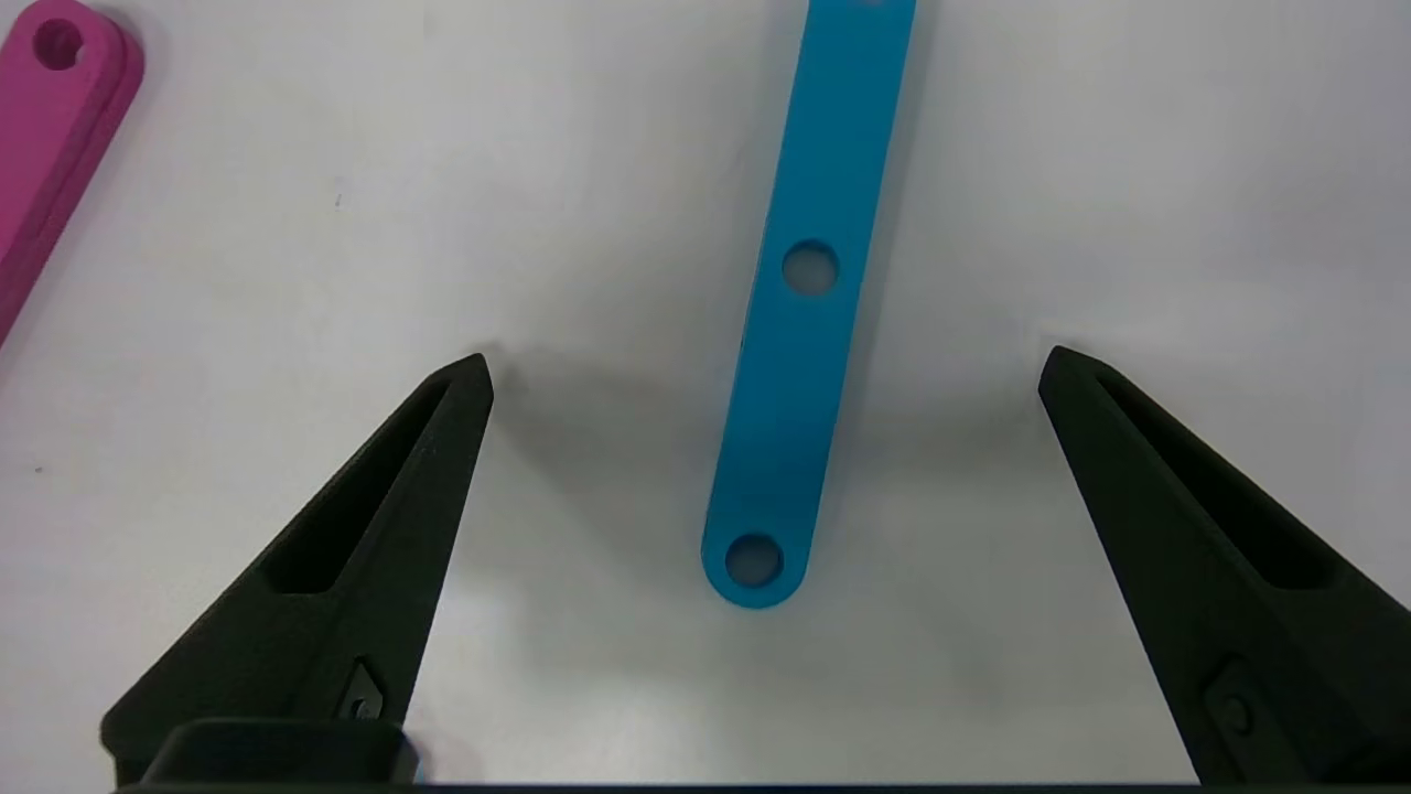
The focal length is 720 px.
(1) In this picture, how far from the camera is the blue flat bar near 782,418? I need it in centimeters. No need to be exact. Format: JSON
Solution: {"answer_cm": 12}
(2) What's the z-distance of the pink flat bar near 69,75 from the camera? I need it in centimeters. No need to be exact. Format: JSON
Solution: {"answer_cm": 13}
